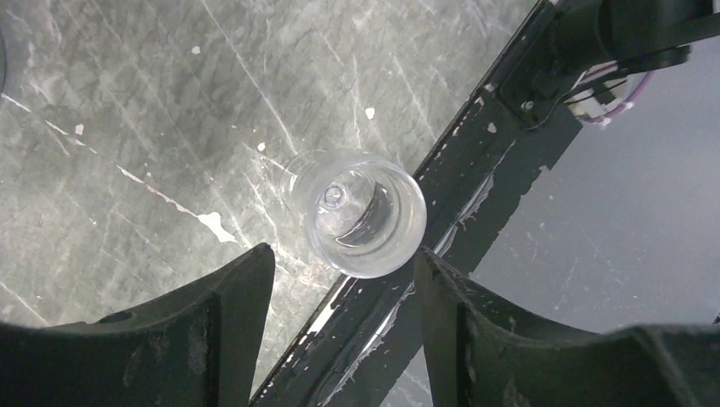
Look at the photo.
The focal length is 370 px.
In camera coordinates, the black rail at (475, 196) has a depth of 389 millimetres.
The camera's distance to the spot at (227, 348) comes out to 94 millimetres.
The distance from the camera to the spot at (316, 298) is 362 millimetres.
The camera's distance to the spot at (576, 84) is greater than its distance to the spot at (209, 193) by 70 millimetres.
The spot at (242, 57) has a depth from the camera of 314 millimetres.
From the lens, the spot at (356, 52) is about 339 millimetres away.
